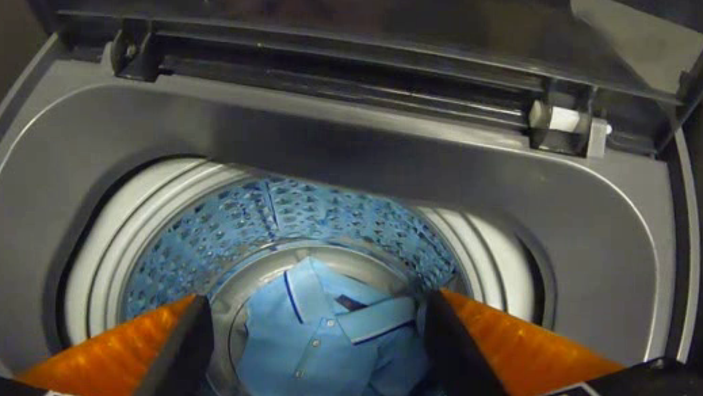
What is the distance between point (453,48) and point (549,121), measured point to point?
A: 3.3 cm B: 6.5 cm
B
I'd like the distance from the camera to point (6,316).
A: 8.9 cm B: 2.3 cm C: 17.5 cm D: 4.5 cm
C
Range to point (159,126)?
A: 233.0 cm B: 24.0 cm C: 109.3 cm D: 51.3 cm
B
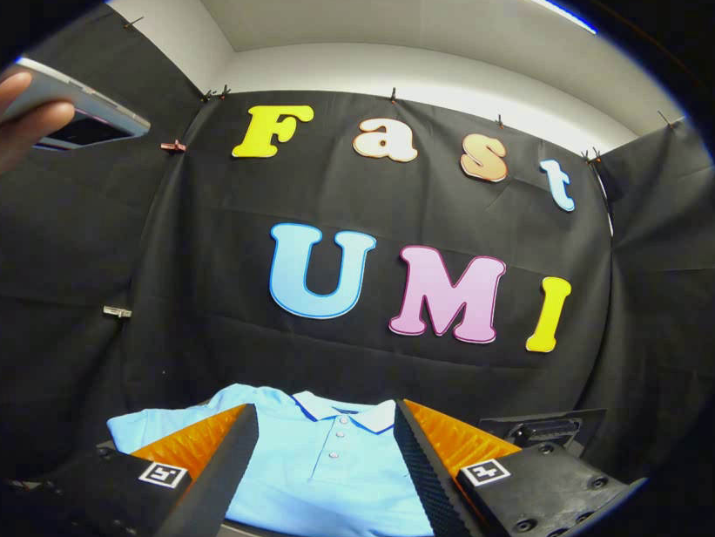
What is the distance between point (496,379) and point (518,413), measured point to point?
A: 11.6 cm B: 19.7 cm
B
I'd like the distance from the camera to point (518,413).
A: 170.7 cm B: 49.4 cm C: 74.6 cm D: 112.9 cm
C
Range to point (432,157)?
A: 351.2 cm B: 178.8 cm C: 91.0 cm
C
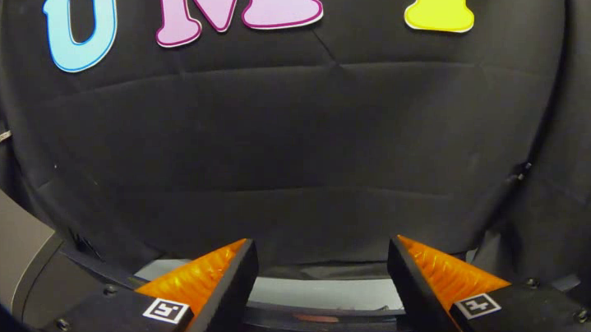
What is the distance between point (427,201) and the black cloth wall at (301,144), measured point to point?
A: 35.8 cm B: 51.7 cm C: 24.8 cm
A
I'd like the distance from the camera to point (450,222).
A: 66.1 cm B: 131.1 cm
A
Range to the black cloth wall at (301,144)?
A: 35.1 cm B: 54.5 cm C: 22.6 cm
B
